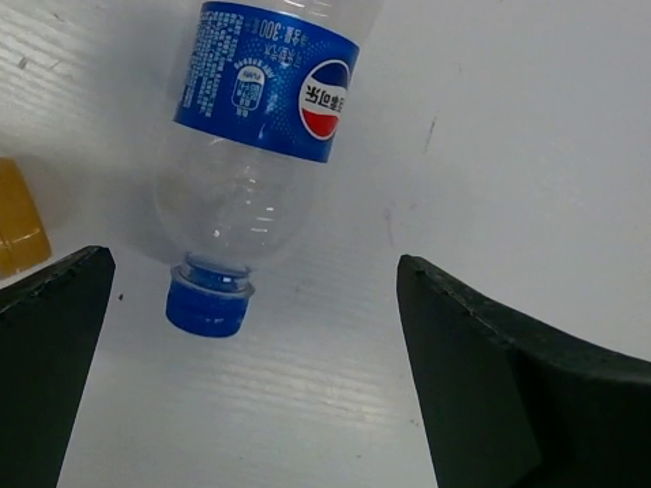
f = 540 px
**With 0.03 metres more along my pointing direction, would I still be short of the Pepsi-labelled bottle at <266, 77>?
Options: Yes | No**
Yes

**I need to line up with the Pepsi-labelled bottle at <266, 77>. How far sideways?**
Right by 0.004 metres

